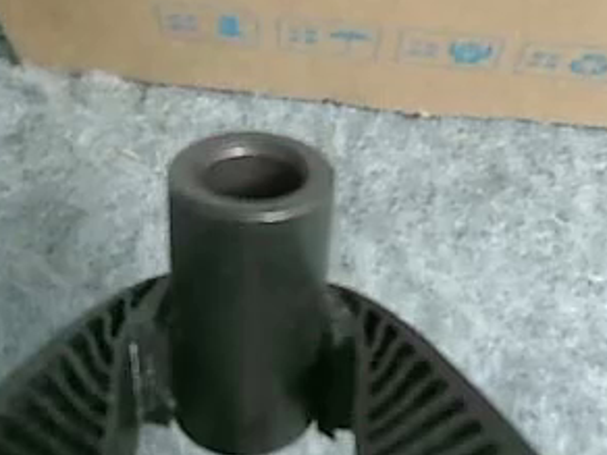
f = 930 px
Q: How far is the cardboard box at pixel (x=420, y=28) from me, looking through this camera (cm)? Just the number.
A: 16.3
Q: Estimate the camera's range to the surface at (x=346, y=150). Answer in cm. Just the number.
A: 19.1
Q: How far back from the lens is the surface at (x=267, y=343) (cm)? Just the number.
A: 11.2
Q: Report the point-to-point distance between the surface at (x=267, y=343) and the cardboard box at pixel (x=420, y=28). Answer in cm. Just the number.
A: 7.5
Q: Along the viewing direction, how far away is the surface at (x=136, y=206) (cm)? Just the number.
A: 18.5
